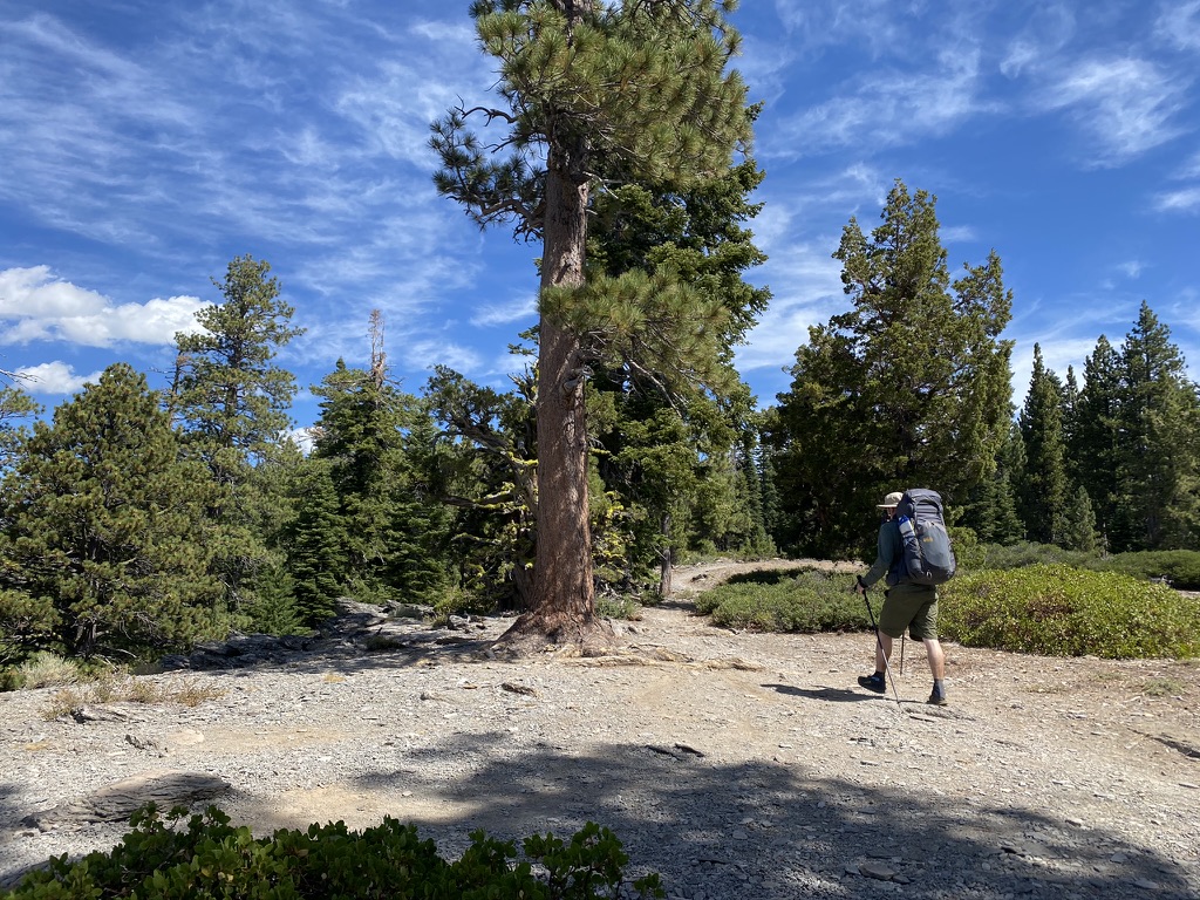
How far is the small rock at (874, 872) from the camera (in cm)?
301.8
